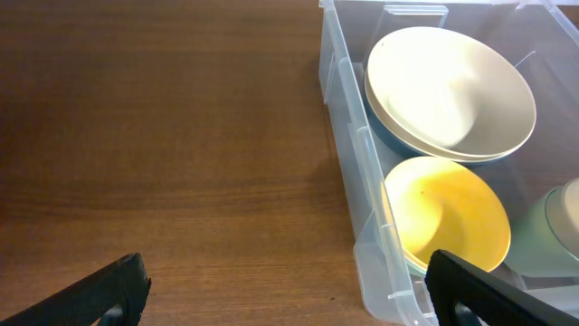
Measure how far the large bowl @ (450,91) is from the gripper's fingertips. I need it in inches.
approx. 16.3 in
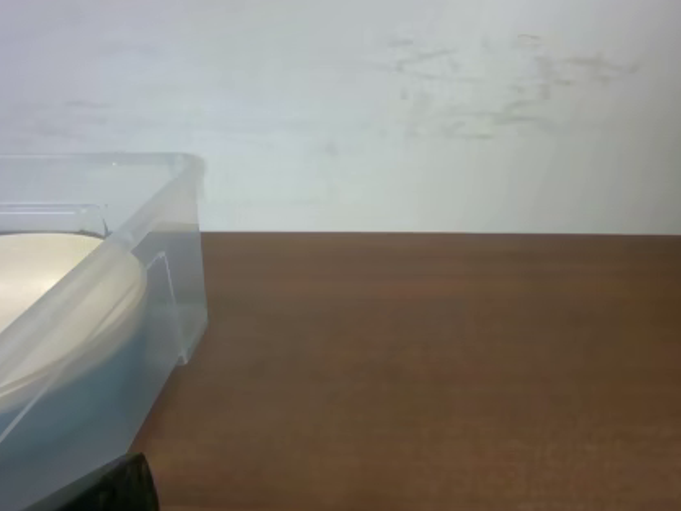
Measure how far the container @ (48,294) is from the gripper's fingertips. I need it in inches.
approx. 8.0 in
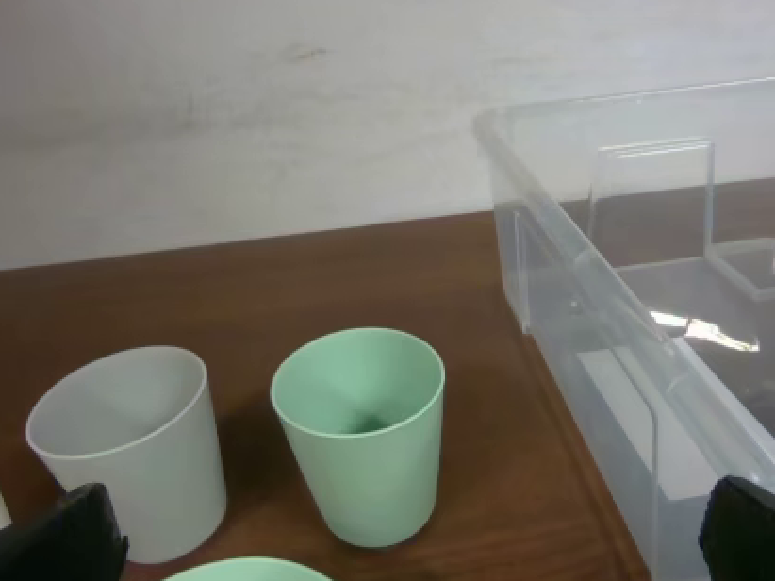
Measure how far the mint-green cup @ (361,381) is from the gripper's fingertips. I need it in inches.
approx. 8.7 in
